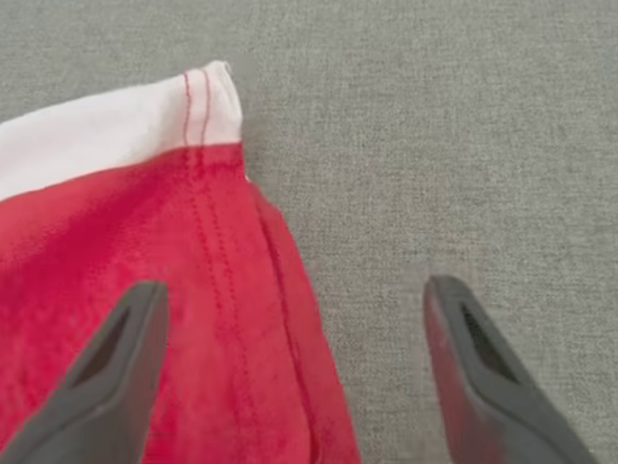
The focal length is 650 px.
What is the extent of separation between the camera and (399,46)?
24.3 centimetres

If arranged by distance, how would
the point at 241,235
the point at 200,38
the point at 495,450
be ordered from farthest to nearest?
the point at 200,38 > the point at 241,235 > the point at 495,450

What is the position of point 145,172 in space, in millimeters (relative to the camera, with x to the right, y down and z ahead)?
(-48, -18, 190)

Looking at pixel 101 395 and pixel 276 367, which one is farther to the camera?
pixel 276 367

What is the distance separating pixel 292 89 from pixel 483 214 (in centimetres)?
8.5

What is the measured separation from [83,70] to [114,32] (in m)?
0.025

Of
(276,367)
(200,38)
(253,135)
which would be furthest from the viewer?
(200,38)

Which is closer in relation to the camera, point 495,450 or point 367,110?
point 495,450

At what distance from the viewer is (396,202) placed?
201 mm

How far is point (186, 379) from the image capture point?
0.165 metres

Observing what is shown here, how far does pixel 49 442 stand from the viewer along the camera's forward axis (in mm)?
74

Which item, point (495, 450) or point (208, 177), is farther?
point (208, 177)

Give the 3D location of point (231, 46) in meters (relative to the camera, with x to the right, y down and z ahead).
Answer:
(-0.030, -0.072, 0.254)

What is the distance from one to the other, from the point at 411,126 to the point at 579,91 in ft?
0.194

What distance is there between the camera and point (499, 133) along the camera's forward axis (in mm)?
213

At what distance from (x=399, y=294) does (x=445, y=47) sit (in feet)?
0.347

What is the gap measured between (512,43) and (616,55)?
0.119ft

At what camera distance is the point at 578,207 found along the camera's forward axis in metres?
0.193

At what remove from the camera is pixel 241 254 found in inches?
7.33

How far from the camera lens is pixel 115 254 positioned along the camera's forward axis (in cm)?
18.4

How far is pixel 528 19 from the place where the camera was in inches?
9.68

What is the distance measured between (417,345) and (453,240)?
36 millimetres

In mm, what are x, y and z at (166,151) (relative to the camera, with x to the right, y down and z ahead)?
(-42, -24, 192)
